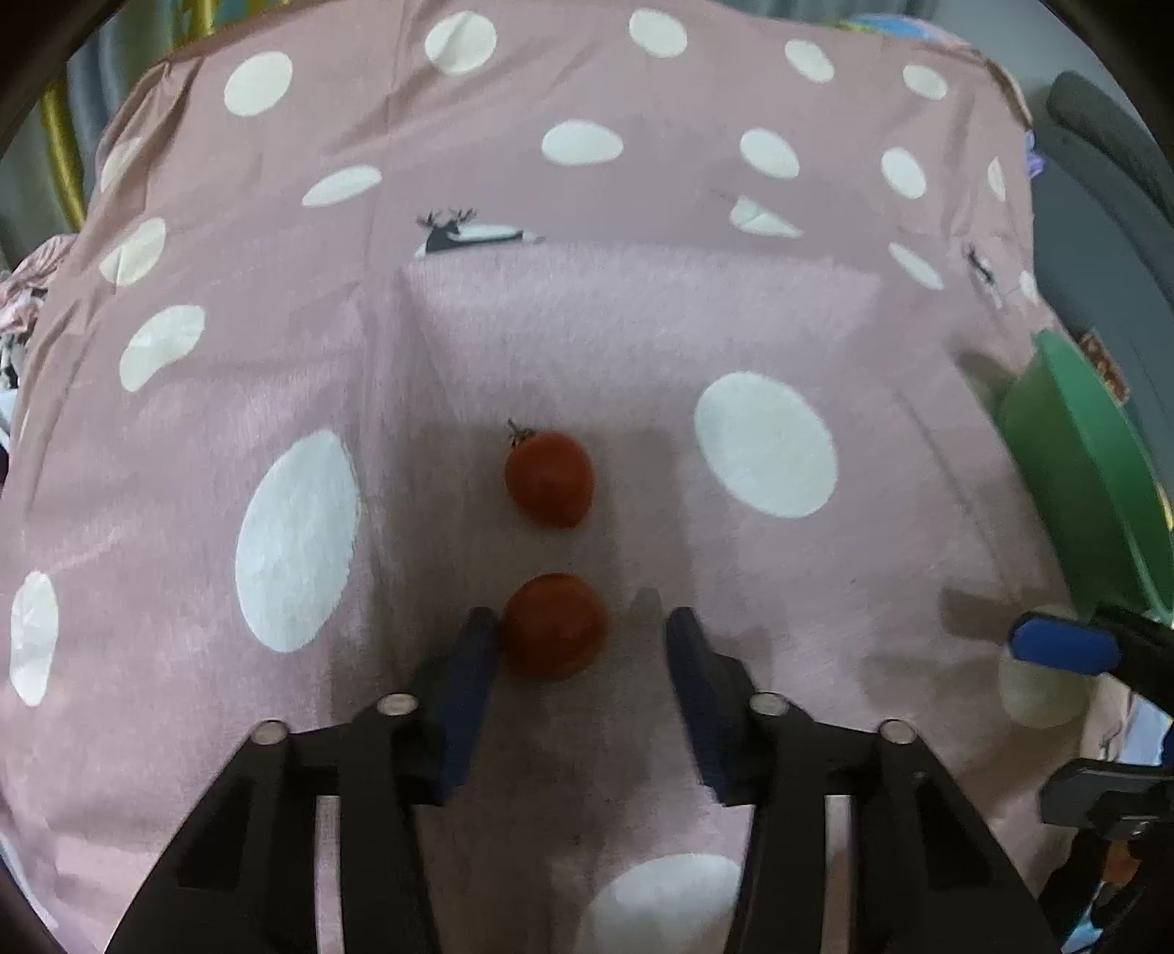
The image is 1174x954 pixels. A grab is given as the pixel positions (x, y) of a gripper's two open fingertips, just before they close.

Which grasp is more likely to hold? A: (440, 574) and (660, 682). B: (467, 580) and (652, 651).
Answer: B

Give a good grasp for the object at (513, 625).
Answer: [[474, 605], [633, 658]]

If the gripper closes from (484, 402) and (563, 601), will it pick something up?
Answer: No

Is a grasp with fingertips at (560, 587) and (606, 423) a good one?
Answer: No

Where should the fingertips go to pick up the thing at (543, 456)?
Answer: [[475, 476], [624, 495]]

